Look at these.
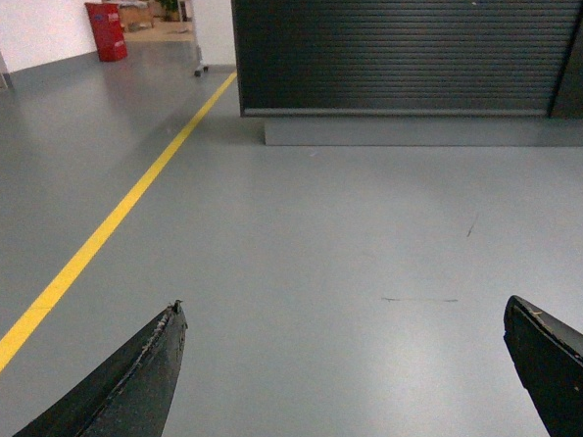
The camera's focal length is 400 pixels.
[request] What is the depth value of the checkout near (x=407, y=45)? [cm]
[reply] 157 centimetres
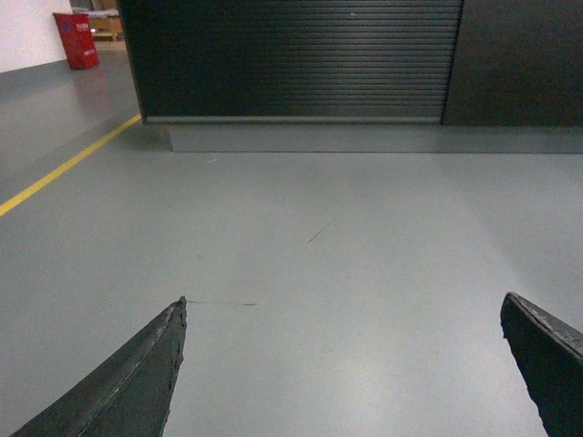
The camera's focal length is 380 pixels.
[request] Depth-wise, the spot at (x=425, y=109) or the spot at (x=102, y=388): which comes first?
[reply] the spot at (x=102, y=388)
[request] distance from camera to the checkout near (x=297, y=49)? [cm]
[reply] 157 centimetres
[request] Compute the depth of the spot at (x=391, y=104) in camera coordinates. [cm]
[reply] 165 centimetres
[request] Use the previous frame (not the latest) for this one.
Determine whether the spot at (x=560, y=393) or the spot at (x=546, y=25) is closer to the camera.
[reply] the spot at (x=560, y=393)
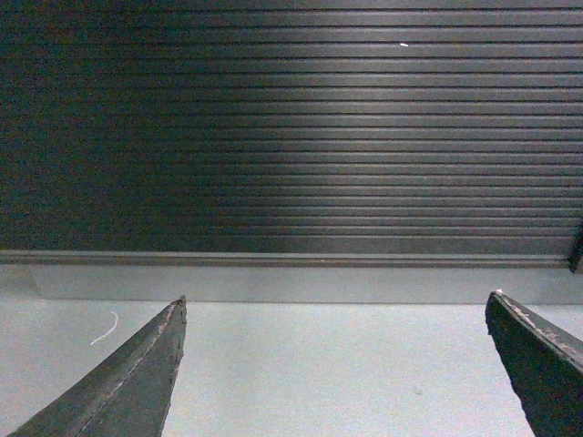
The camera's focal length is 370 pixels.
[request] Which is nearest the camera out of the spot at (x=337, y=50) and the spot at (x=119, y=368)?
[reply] the spot at (x=119, y=368)
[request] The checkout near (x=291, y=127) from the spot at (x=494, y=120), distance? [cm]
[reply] 35 centimetres
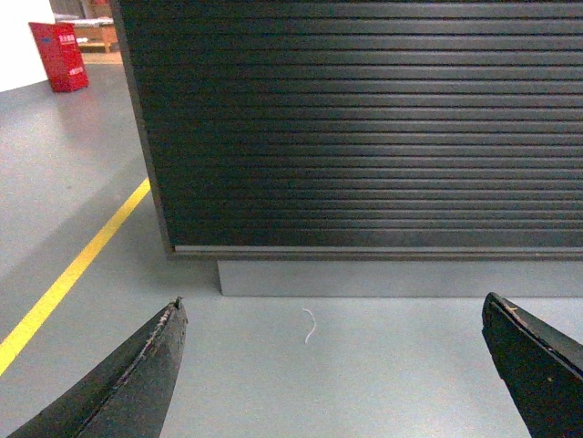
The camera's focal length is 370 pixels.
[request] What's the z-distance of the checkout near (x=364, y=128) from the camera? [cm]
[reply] 66 centimetres
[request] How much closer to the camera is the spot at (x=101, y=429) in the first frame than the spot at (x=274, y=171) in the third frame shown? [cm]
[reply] 62 centimetres
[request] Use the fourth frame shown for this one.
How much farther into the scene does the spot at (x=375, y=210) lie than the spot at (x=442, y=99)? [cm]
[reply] 11 centimetres
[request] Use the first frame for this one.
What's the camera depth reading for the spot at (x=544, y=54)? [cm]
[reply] 155 centimetres
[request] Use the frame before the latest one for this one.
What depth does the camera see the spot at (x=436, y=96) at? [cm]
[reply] 62 centimetres
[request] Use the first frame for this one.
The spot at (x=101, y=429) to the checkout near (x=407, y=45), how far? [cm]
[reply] 174 centimetres
